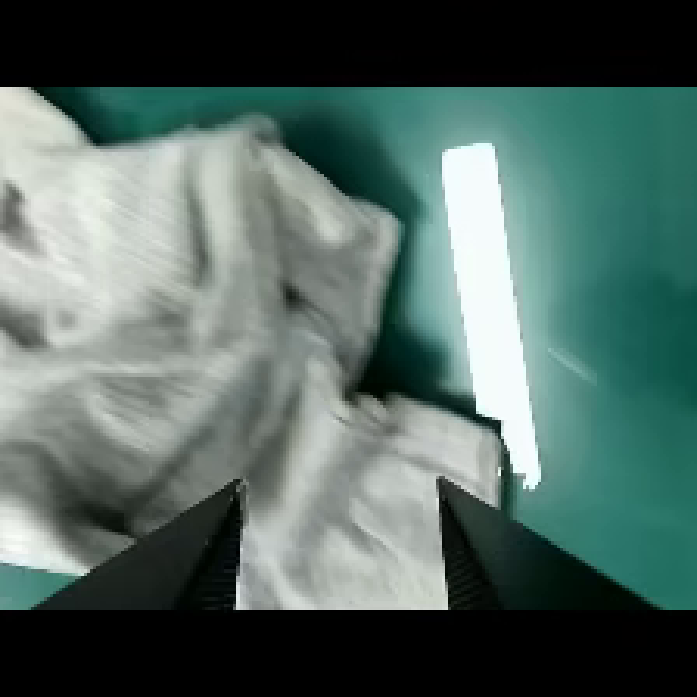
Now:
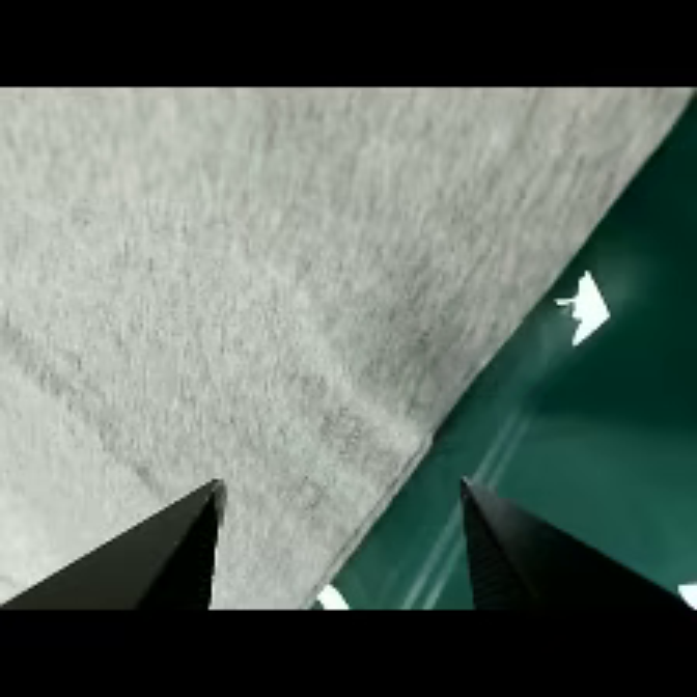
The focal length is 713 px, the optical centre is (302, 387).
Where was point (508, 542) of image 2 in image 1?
on the gripper
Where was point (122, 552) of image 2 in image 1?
on the gripper
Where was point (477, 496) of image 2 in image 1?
on the gripper
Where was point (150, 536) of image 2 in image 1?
on the gripper
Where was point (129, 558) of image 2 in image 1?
on the gripper
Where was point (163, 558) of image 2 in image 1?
on the gripper
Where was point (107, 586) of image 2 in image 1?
on the gripper
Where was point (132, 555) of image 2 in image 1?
on the gripper
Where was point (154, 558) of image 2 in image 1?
on the gripper
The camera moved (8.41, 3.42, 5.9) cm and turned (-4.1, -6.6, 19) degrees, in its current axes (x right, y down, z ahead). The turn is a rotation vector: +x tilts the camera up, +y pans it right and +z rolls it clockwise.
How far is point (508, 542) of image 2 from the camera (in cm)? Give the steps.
Same point in image 1: it moves with the camera, so can't triangulate
Depth: about 13.2 cm
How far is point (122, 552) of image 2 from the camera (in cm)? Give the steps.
Same point in image 1: it moves with the camera, so can't triangulate
Depth: about 12.6 cm
